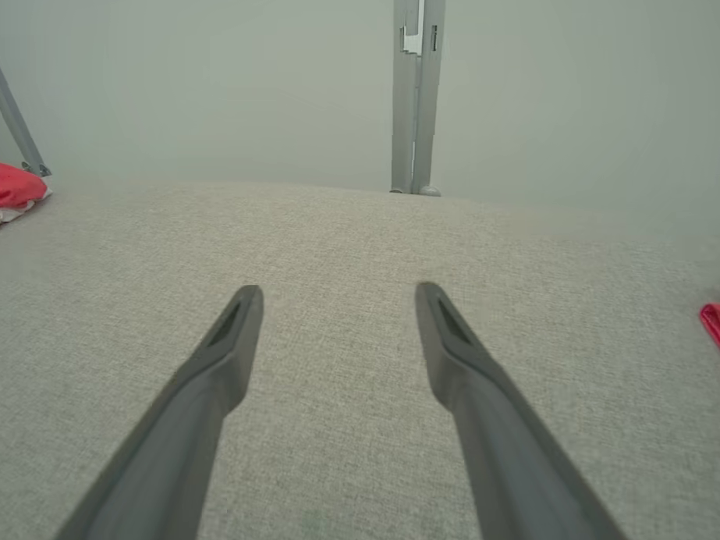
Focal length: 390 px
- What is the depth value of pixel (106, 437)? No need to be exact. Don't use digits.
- Nineteen centimetres.
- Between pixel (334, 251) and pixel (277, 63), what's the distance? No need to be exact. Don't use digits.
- Forty-three centimetres.
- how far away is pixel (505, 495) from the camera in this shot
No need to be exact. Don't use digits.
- Six centimetres.
